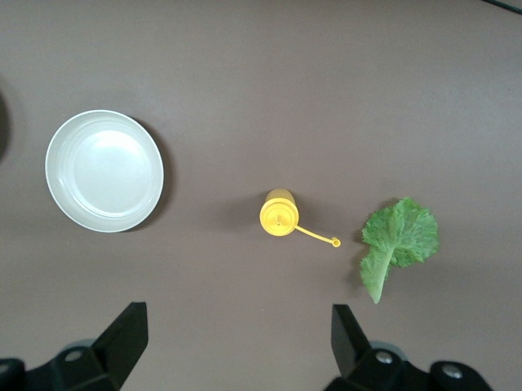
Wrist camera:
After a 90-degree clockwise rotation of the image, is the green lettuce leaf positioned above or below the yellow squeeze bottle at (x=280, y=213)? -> Below
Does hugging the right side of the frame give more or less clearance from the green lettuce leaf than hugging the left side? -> Less
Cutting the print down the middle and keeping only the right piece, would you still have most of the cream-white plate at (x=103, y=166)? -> No
